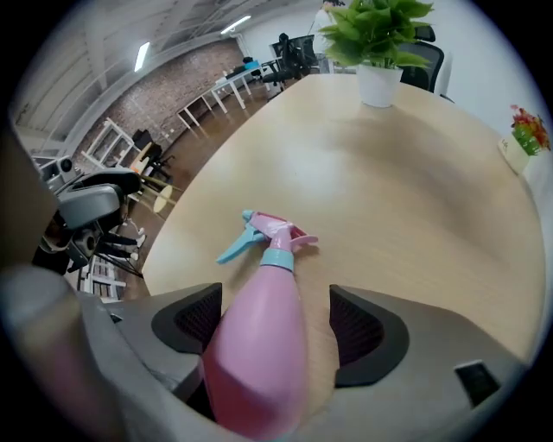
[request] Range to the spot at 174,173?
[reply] Approx. 3.511 metres
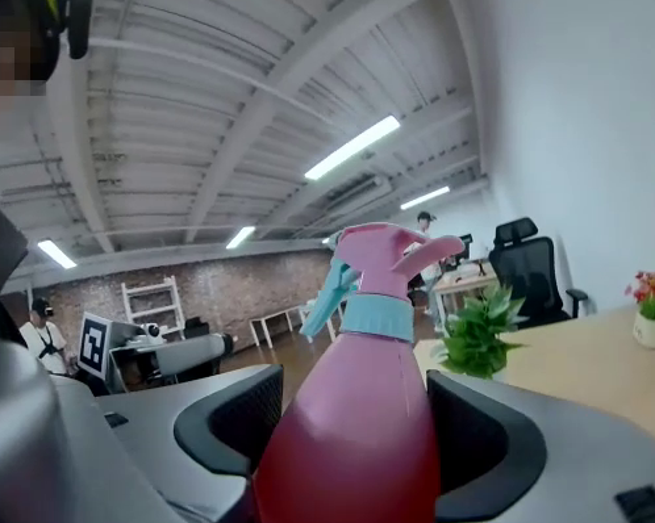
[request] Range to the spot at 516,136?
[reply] Approx. 1.855 metres
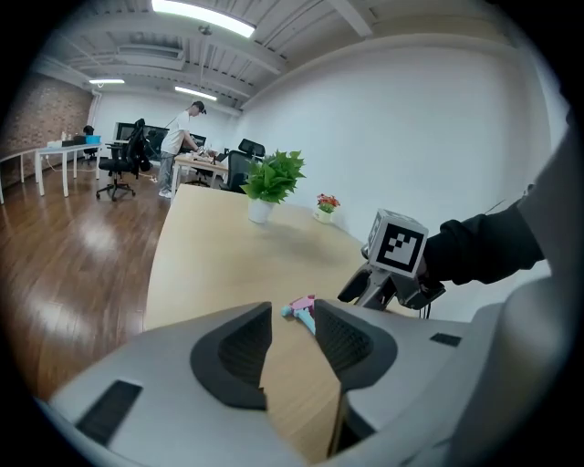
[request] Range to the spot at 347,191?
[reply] Approx. 1.565 metres
